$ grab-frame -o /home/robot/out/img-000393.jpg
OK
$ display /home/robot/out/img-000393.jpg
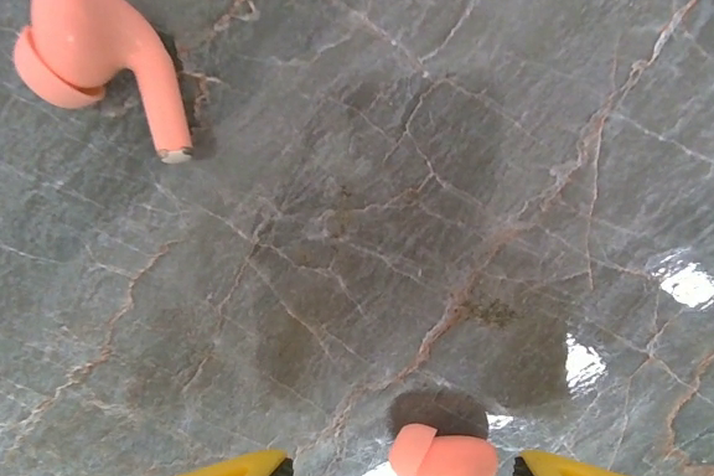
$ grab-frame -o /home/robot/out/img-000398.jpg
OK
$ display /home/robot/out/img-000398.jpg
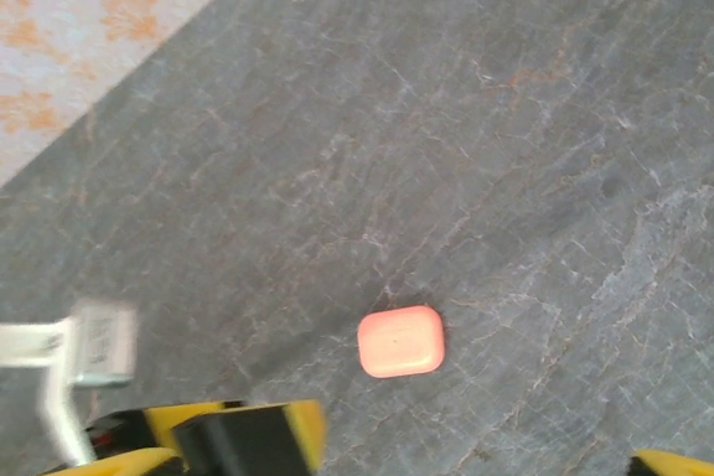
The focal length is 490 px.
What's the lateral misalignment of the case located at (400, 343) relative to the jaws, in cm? left: 0.1
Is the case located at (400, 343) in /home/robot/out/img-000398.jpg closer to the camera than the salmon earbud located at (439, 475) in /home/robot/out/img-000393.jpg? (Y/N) N
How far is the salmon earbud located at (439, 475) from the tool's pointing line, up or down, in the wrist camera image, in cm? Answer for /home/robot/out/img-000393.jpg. down: 0.7
